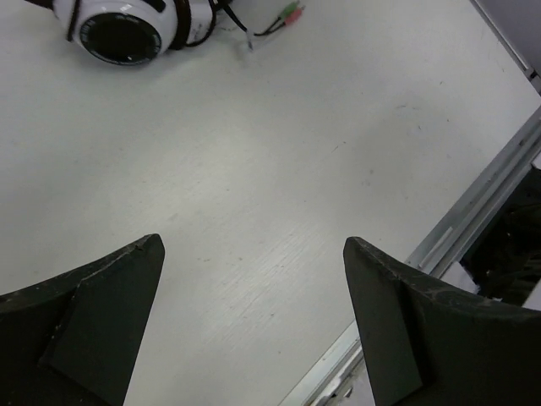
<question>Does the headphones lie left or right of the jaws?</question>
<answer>left</answer>
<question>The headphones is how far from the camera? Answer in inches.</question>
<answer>around 11.3 inches</answer>
